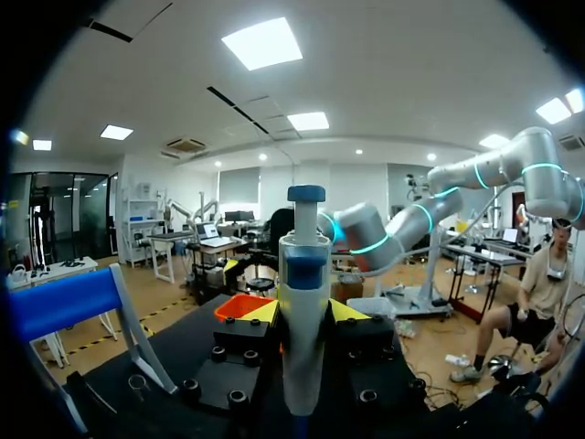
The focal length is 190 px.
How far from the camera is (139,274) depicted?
2.616m

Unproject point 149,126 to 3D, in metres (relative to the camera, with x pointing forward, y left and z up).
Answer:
(2.148, 2.558, 1.711)

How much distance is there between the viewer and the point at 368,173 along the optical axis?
4.995m

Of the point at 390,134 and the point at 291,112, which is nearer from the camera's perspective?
the point at 291,112

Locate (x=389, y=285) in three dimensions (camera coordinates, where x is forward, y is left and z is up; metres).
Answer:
(2.758, -1.386, -0.903)

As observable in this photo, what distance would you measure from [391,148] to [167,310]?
4803 mm

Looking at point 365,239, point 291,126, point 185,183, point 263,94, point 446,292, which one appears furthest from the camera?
point 185,183

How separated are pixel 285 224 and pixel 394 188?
17.608 feet

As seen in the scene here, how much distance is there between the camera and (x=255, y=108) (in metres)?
2.357

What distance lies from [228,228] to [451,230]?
6.277 m

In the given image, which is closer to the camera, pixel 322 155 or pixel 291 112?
pixel 291 112

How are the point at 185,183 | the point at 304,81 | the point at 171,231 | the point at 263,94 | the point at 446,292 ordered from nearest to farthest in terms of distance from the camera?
the point at 304,81
the point at 263,94
the point at 446,292
the point at 171,231
the point at 185,183

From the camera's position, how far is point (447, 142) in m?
2.837

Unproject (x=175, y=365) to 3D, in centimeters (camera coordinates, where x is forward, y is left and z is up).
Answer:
(30.2, 30.5, -32.9)

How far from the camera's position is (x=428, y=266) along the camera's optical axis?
1.941 metres

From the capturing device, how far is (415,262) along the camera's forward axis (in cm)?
398.5

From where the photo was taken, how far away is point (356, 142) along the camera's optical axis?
11.527 ft

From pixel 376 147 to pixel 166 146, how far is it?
456.7 cm

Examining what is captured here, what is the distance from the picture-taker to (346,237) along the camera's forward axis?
1.449ft

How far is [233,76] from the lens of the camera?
1539mm

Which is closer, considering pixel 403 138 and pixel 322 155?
pixel 403 138

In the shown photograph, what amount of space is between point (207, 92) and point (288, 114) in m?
1.310

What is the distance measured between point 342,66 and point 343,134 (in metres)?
2.034
